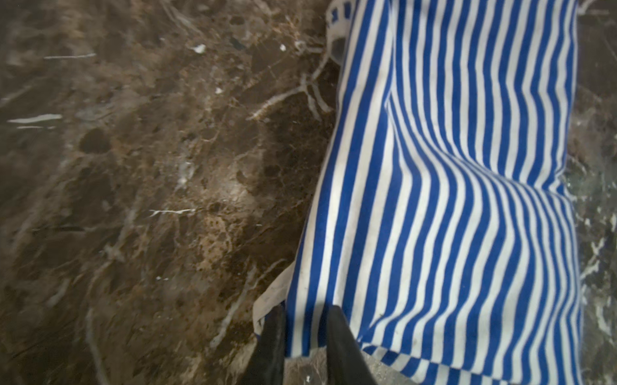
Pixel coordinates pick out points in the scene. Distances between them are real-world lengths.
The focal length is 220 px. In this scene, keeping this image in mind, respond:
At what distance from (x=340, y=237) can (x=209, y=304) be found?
8.8 cm

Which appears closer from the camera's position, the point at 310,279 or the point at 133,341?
the point at 310,279

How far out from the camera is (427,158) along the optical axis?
12.2cm

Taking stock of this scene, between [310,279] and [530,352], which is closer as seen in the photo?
[310,279]

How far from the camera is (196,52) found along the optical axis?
0.148m

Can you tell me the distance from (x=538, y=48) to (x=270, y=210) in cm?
20.2

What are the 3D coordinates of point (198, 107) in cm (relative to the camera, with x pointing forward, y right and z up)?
(14.3, -7.3, 5.2)

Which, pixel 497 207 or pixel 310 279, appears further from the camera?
pixel 497 207

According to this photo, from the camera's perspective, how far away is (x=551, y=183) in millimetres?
143

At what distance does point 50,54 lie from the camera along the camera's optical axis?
134 millimetres

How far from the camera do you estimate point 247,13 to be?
0.158 metres

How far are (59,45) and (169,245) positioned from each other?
13.9 cm

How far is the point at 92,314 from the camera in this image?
11.8 cm

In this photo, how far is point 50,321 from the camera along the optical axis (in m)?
0.115

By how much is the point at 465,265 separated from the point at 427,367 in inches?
2.36

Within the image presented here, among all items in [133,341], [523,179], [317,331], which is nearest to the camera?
[317,331]

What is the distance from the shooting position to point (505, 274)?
12.3 cm

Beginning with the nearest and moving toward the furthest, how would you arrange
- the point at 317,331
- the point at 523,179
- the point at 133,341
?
1. the point at 317,331
2. the point at 133,341
3. the point at 523,179

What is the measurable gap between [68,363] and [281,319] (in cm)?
12.6

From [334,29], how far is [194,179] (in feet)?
0.457

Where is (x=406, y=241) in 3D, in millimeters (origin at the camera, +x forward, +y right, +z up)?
(113, 50, -24)

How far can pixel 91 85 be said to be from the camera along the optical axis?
0.135 m

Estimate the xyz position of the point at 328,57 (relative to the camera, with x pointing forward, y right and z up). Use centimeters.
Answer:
(16.2, 1.4, 9.3)
